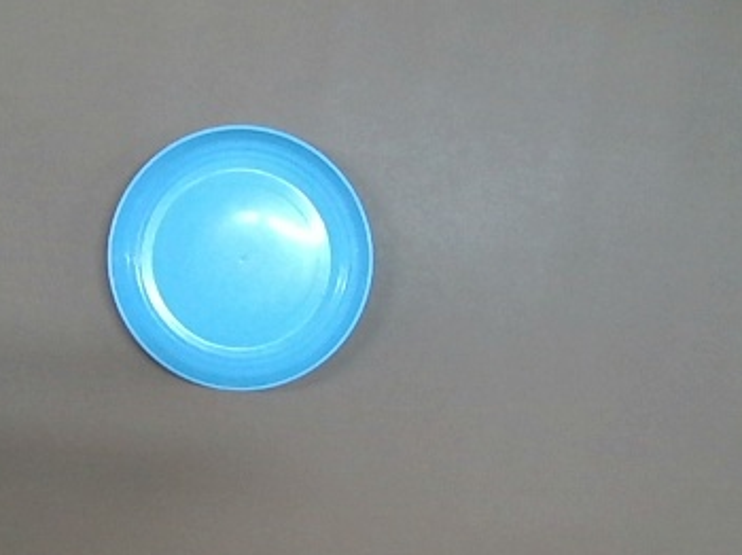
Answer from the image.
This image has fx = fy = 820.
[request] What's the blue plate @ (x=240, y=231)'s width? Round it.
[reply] Approx. 20cm
